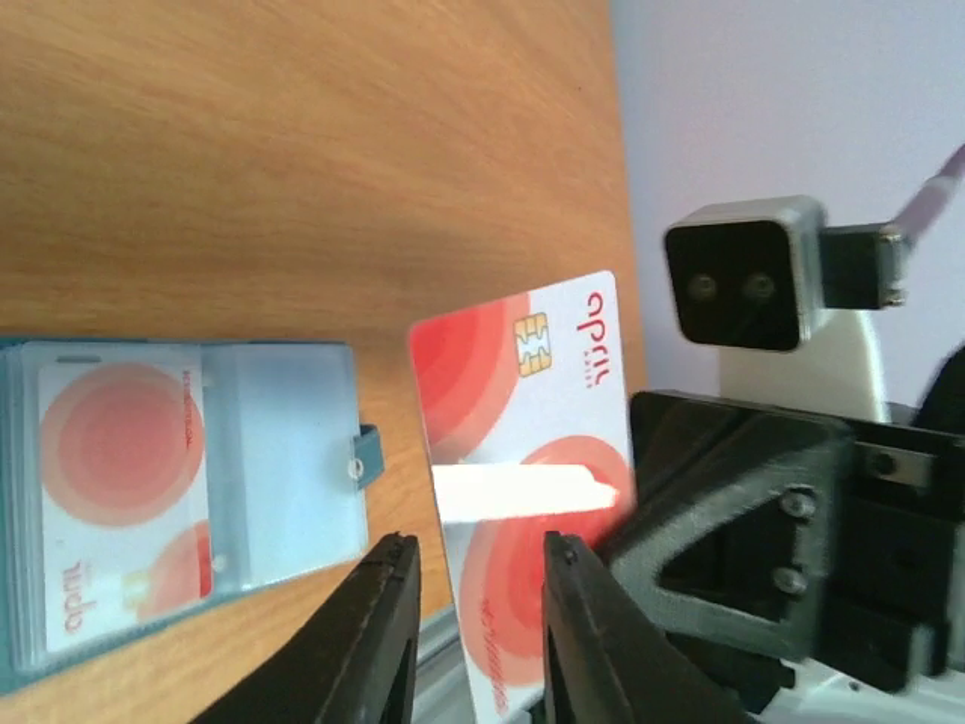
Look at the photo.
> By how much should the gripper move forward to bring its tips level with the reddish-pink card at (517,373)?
0.03 m
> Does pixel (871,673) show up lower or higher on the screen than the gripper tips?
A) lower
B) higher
A
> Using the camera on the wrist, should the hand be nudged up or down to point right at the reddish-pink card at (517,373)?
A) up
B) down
A
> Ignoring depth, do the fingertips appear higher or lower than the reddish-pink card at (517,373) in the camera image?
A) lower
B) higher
A
